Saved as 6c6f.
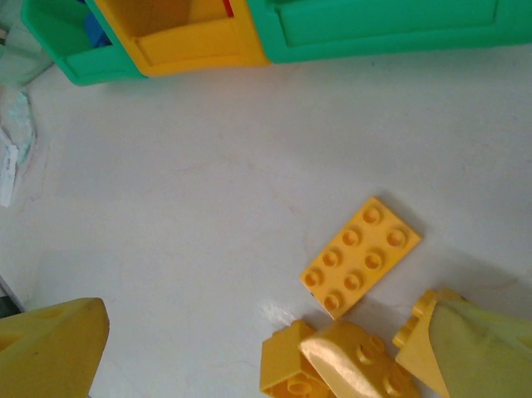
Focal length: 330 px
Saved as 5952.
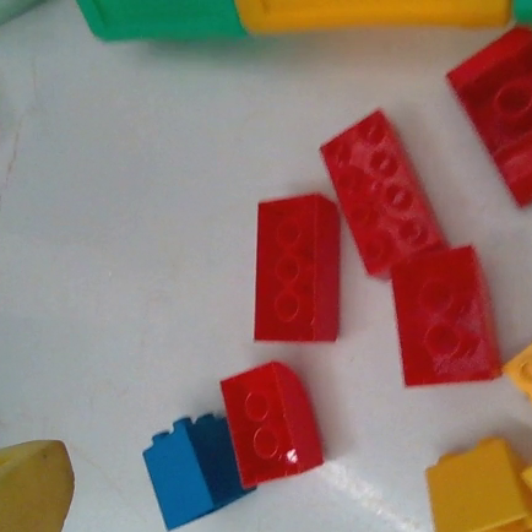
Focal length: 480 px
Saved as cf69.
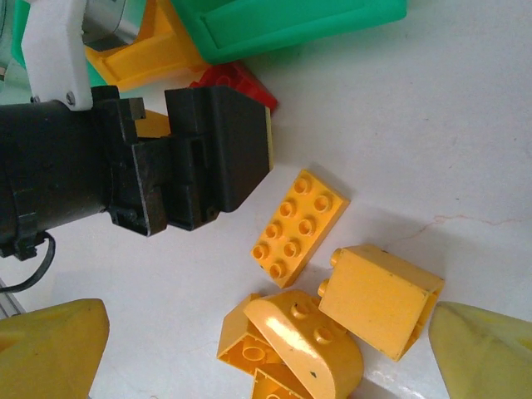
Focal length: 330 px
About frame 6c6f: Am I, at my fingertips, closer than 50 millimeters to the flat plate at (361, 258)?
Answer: Nope.
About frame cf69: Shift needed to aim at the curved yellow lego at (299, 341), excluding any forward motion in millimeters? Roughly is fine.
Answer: Right 15 millimeters / down 56 millimeters.
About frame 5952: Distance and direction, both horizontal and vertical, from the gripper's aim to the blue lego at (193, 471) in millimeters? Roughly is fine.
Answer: Left 51 millimeters / down 94 millimeters.
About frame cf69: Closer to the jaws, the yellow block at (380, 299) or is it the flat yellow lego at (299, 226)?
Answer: The yellow block.
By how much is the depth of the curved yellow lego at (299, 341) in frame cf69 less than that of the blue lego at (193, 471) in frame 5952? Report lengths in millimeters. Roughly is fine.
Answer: 60 millimeters.
